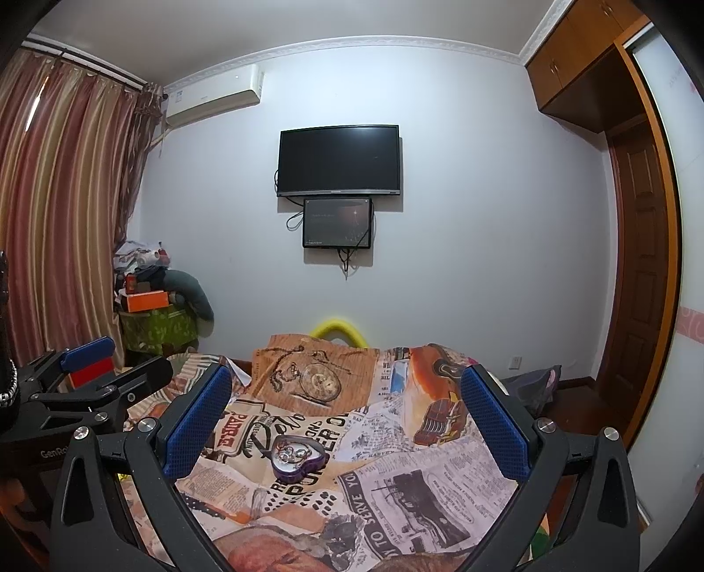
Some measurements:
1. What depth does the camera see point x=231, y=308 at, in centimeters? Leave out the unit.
176.0
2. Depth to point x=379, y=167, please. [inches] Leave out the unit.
56.2
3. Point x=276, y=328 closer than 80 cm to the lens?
nope
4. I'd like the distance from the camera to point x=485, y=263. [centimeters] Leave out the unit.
148.0
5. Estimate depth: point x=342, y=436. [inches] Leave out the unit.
19.9
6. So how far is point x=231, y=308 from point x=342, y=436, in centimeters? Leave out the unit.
148.0
